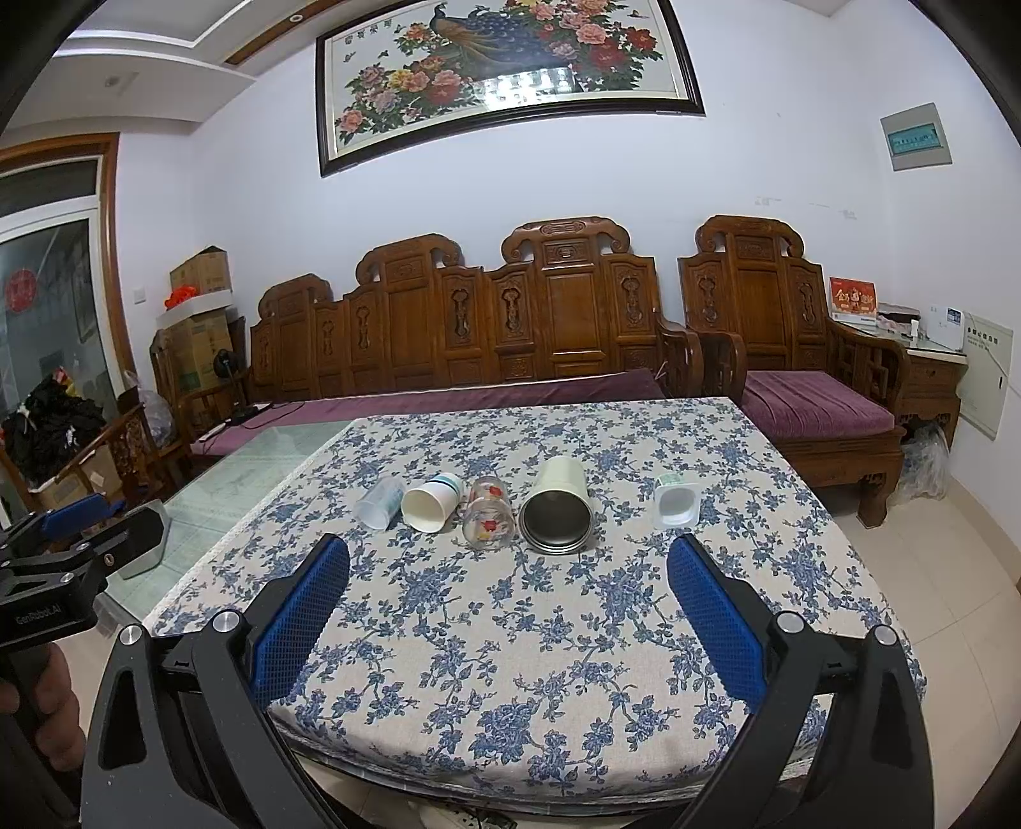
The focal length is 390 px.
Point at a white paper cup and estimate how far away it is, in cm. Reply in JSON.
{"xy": [427, 505], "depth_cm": 53.7}
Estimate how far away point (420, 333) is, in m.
1.684
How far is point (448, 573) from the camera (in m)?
0.464
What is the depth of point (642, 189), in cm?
134.3
